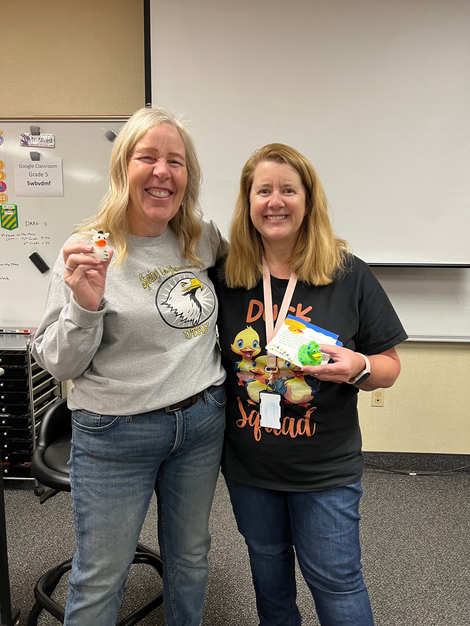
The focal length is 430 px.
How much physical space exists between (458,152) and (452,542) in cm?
212

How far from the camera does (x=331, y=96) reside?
2477 millimetres

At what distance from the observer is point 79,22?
2.74 meters

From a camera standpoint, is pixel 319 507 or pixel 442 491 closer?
pixel 319 507

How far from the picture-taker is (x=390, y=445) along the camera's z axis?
2807mm

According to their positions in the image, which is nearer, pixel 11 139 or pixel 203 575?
pixel 203 575

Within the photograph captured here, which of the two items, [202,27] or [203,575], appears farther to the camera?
[202,27]

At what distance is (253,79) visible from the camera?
2.46m

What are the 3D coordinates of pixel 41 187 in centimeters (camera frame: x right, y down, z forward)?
(-126, -82, 278)

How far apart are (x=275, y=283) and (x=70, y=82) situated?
95.1 inches

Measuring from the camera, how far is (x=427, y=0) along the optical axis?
2.36 meters

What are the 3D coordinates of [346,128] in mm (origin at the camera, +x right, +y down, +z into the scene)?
(649, -1077, 2502)

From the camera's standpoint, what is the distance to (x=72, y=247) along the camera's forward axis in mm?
930

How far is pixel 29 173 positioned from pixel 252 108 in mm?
1491

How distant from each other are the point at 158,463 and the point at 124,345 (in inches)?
13.2

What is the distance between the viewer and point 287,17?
2.40 meters

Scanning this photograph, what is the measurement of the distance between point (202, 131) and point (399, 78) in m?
1.17

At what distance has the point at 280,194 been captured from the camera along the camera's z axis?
119 cm

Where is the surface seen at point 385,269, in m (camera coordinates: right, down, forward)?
(0.93, -0.27, 2.65)

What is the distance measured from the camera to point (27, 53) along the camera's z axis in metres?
2.77

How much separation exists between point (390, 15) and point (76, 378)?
2.57m
